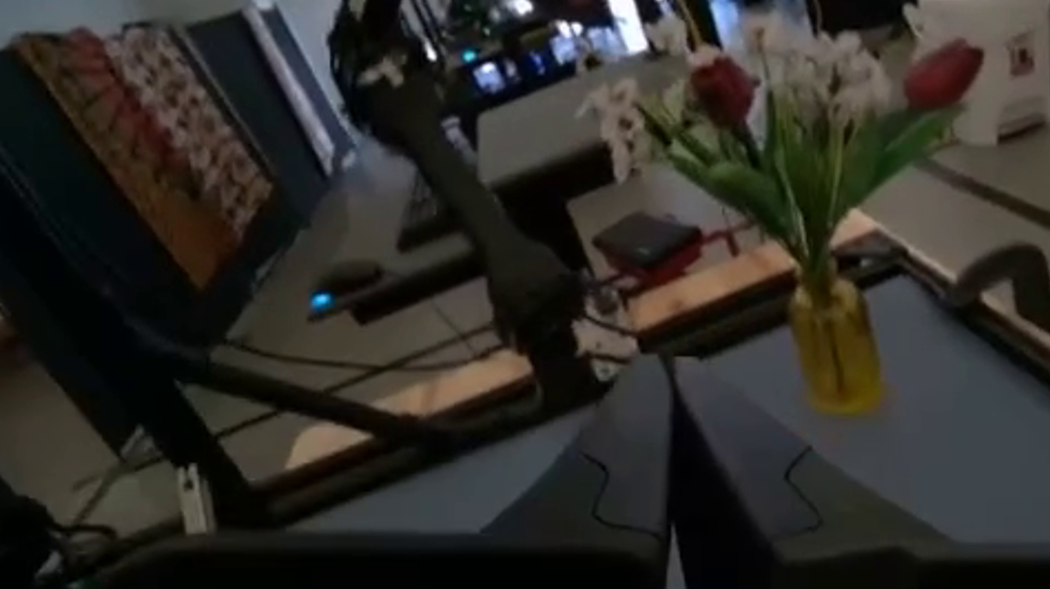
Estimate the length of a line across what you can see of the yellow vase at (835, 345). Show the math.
True size ≈ 6.1 cm
Opposite edges: (797, 355), (873, 336)
Size in the image = sqrt((873 - 797)^2 + (355 - 336)^2) = 78 px
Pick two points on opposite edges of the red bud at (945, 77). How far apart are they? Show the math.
True size ≈ 3.2 cm
Opposite edges: (932, 51), (957, 101)
Size in the image = sqrt((957 - 932)^2 + (101 - 51)^2) = 56 px
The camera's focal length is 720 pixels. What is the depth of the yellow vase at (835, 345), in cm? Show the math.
Depth = focal length * true size / size in the image = 720 * 6.1 / 78 = 56.3 cm
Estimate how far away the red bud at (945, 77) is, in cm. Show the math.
Depth = focal length * true size / size in the image = 720 * 3.2 / 56 = 41.1 cm
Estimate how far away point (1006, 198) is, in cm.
237.8
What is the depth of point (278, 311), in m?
3.700
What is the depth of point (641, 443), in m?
0.075
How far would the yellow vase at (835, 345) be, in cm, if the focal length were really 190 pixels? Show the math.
Depth = focal length * true size / size in the image = 190 * 6.1 / 78 = 14.9 cm
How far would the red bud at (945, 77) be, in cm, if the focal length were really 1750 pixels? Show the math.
Depth = focal length * true size / size in the image = 1750 * 3.2 / 56 = 100.0 cm
